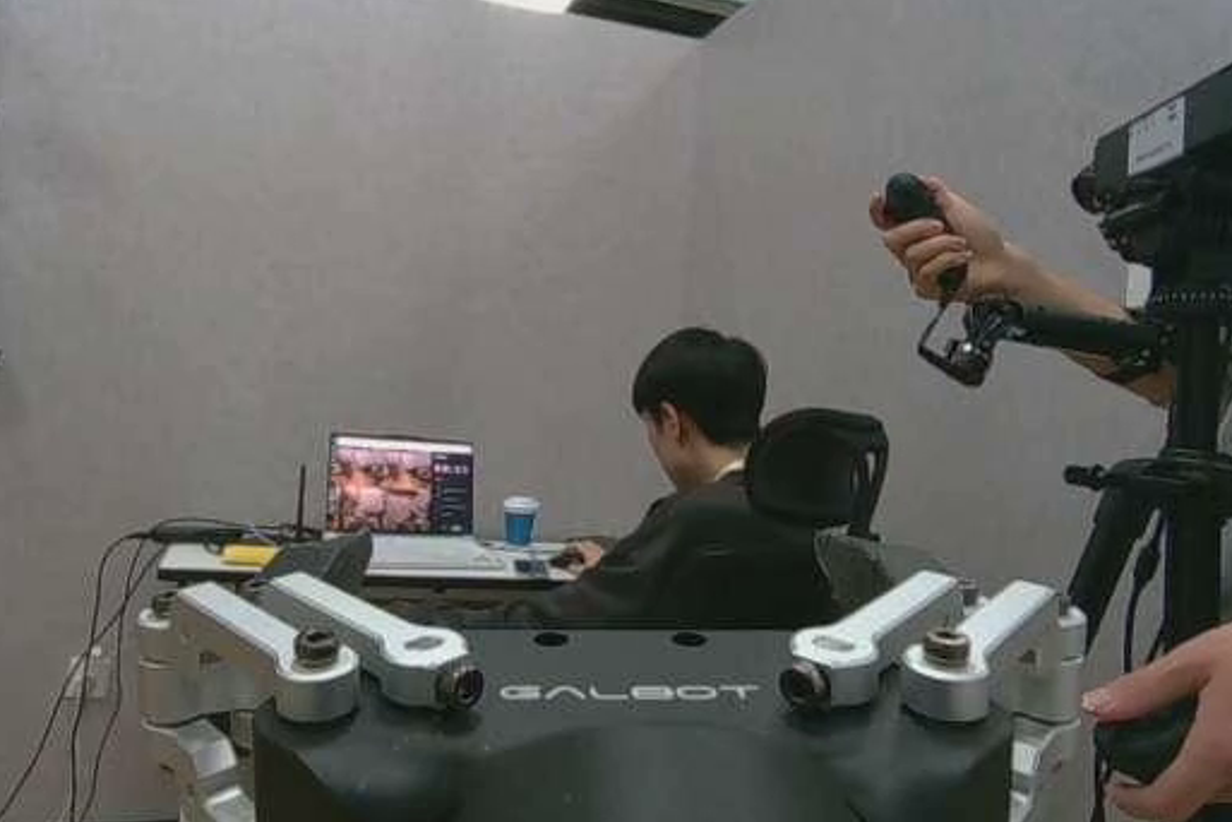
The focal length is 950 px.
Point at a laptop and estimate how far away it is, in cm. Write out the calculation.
Pixel: (404, 489)
Edge pixels: (327, 502), (471, 502)
Size in pixels = 471 - 327 = 144 px
Physical size ≈ 34.3 cm
Distance from the camera = focal length * physical size / size in pixels = 950 * 34.3 / 144 = 226.3 cm
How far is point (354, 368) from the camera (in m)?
2.405
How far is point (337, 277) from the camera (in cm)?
240.5
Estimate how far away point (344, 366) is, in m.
2.400
